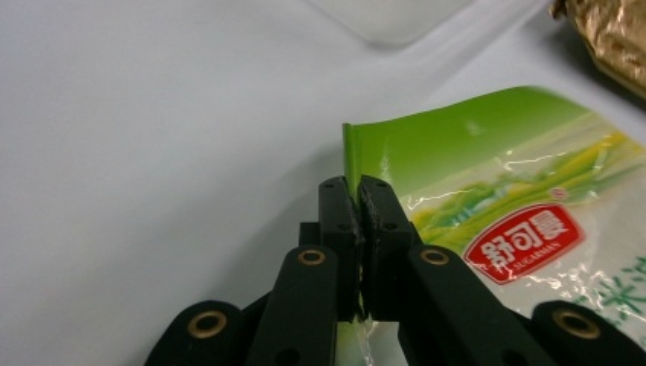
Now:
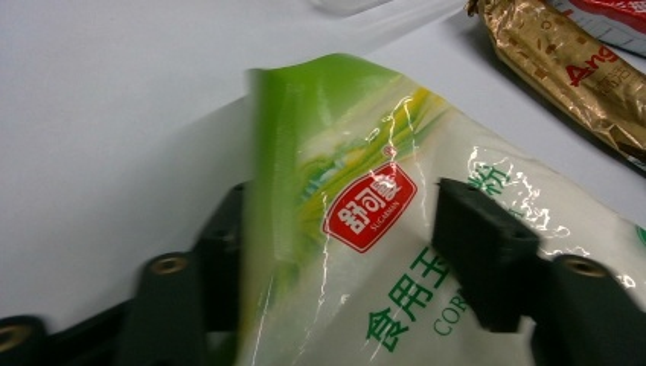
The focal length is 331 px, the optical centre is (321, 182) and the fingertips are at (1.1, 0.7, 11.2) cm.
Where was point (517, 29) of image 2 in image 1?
[623, 30]
